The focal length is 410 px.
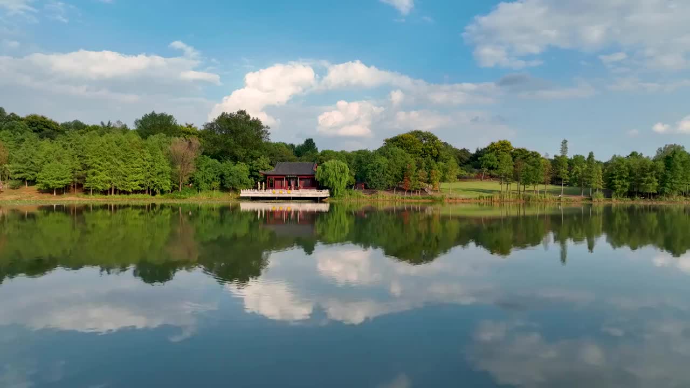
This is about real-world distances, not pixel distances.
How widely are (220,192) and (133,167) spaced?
10.7 metres

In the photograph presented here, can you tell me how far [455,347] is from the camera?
7746 millimetres

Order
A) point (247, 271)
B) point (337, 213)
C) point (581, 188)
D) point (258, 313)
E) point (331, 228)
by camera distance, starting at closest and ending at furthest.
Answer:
point (258, 313)
point (247, 271)
point (331, 228)
point (337, 213)
point (581, 188)

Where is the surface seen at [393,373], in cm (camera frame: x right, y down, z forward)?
(79, 295, 674)

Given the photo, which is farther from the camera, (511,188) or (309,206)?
(511,188)

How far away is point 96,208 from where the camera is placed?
124ft

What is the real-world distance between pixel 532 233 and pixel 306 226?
13.7 m

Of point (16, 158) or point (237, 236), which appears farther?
point (16, 158)

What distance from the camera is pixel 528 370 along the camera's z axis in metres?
6.91

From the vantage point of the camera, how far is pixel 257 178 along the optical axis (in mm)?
57656

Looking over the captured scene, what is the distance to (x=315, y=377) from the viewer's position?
659 centimetres

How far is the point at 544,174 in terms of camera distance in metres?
55.2

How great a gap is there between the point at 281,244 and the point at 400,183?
41532mm

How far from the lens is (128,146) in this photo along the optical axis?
50.9 metres

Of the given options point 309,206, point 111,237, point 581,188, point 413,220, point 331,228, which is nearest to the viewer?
point 111,237

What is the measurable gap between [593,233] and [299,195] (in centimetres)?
3478

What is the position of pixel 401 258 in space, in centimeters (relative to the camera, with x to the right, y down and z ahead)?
(220, 251, 1589)

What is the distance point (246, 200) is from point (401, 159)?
2161 cm

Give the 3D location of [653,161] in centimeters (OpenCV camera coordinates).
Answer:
(4096, -426, 5459)

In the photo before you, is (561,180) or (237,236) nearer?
(237,236)

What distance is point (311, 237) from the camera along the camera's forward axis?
21.7 meters

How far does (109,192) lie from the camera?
51.7 meters

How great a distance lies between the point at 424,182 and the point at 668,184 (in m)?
30.4
